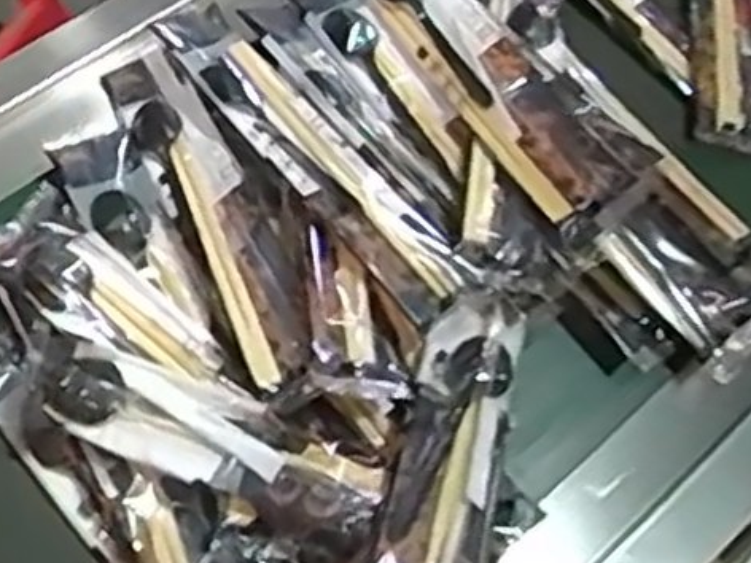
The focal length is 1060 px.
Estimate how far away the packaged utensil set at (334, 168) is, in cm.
56.8
